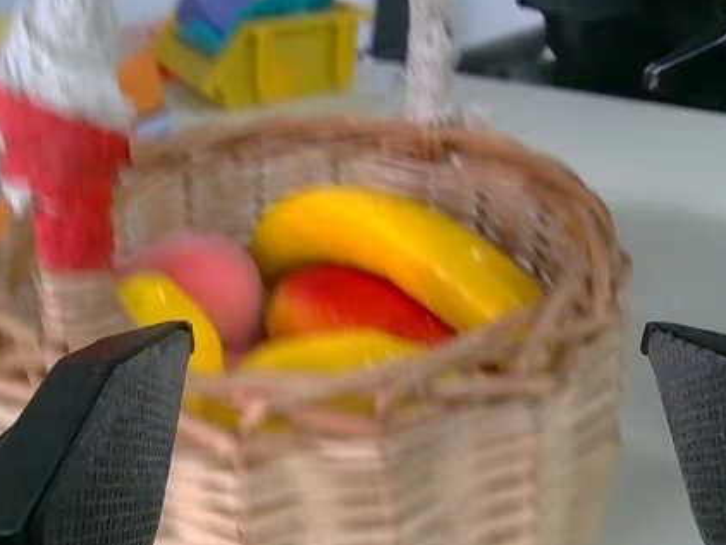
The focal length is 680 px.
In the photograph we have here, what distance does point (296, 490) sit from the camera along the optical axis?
0.145m

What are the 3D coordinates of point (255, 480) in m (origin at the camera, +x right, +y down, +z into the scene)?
(-0.023, 0.044, 0.143)

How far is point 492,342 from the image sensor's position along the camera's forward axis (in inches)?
5.84

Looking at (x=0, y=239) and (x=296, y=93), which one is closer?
(x=0, y=239)

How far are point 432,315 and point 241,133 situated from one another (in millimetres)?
124

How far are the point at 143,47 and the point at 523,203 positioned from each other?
14.93 inches

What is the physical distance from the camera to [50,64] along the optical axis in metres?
0.122

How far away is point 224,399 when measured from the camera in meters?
0.138

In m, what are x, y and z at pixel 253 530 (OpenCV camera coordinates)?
(-0.025, 0.058, 0.151)

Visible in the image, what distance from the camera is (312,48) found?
667 mm

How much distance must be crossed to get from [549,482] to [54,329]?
0.127m

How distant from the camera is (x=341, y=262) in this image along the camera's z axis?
10.38 inches

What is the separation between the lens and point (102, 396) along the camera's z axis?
0.071 m

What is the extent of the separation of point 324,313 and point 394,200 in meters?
0.052

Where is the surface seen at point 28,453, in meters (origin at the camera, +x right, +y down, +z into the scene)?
(-0.032, 0.017, 0.063)

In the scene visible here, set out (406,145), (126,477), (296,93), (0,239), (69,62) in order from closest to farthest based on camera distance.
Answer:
(126,477), (69,62), (0,239), (406,145), (296,93)

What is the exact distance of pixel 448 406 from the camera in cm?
14.5

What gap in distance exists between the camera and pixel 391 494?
0.149 metres

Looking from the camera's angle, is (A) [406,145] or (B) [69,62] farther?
(A) [406,145]

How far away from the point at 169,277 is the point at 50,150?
0.123 meters

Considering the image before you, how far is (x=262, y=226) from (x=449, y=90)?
0.315 ft

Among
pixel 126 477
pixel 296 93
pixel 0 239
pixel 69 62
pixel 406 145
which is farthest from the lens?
pixel 296 93

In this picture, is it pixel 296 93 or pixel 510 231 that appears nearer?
pixel 510 231
